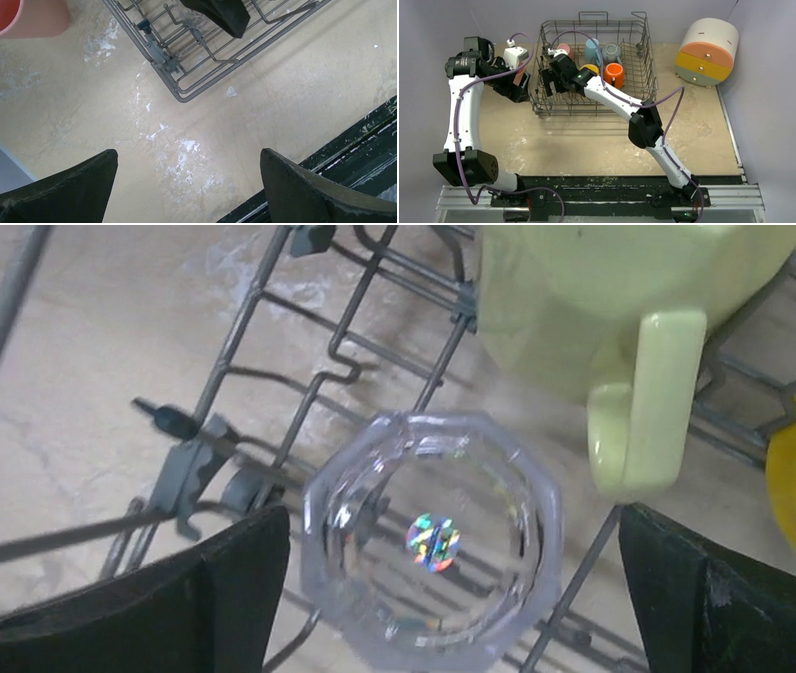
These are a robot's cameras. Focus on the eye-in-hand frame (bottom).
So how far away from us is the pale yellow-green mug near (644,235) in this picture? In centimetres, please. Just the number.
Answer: 10.6
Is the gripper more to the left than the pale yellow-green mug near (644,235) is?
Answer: yes
